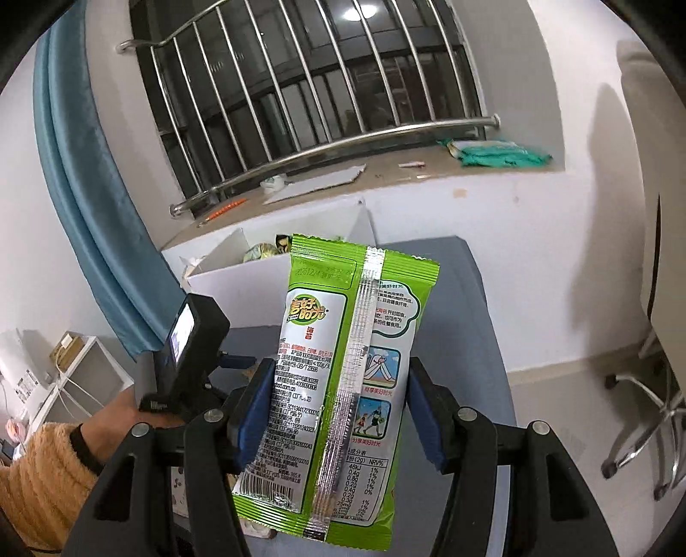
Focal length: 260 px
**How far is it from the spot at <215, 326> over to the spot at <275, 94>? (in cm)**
99.7 cm

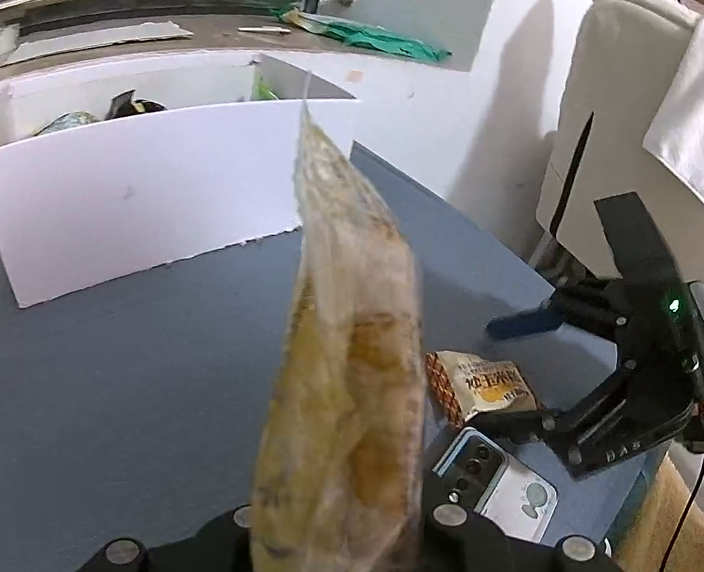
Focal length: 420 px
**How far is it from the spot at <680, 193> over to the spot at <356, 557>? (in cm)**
76.7 cm

